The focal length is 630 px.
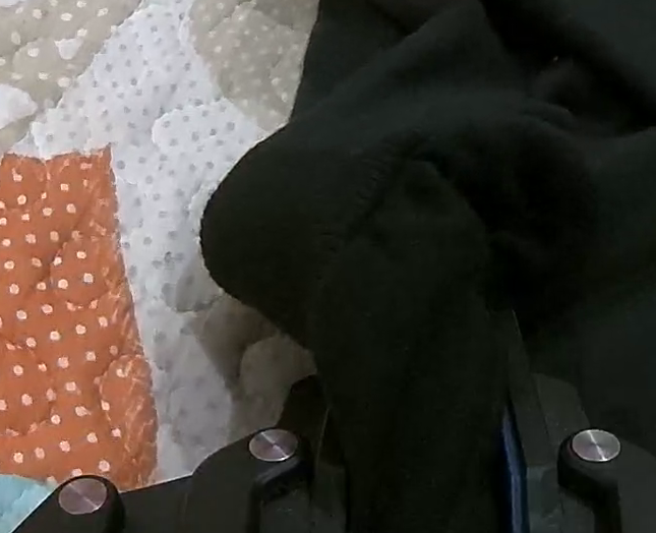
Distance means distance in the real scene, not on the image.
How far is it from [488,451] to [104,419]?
72 millimetres

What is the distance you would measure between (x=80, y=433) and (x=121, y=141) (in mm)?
69

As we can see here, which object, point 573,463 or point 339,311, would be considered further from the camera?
point 339,311

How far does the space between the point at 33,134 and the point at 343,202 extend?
82mm

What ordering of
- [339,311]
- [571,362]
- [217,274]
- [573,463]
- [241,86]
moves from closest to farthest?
[573,463] < [339,311] < [217,274] < [571,362] < [241,86]

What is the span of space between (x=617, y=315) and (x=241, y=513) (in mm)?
111

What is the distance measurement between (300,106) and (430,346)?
81 millimetres

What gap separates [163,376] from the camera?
0.407ft

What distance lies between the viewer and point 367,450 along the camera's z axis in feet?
0.285

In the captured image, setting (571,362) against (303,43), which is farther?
(303,43)

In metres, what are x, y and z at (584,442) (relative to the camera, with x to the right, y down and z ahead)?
(0.034, 0.025, 0.079)

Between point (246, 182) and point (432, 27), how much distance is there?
0.068 m

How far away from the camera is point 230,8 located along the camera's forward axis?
0.561ft

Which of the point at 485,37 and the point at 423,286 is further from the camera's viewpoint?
the point at 485,37

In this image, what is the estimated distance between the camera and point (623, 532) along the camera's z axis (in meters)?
0.063

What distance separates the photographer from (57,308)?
120mm

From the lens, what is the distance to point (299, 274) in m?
0.108

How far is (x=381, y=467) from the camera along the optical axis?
0.290 feet

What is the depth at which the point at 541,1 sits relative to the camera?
0.500ft

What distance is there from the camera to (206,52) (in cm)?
16.3

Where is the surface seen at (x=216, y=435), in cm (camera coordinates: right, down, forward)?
(-2.3, 3.4, 12.2)

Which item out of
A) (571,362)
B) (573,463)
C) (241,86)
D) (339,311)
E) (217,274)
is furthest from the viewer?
(241,86)

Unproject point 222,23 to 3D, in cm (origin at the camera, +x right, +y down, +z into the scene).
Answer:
(-3.2, -6.8, 16.8)
